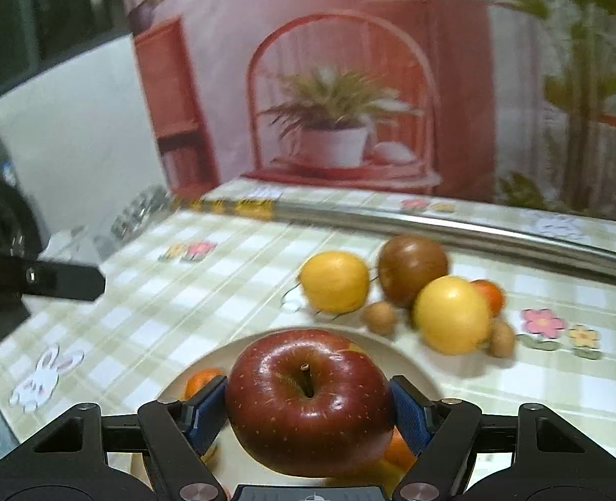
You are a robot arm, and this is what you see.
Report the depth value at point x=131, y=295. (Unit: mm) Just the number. 420
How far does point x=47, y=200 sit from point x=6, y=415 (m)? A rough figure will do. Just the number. 1.35
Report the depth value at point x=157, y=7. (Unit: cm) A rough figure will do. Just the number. 75
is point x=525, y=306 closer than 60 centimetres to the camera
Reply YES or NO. YES
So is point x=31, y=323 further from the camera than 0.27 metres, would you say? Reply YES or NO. YES
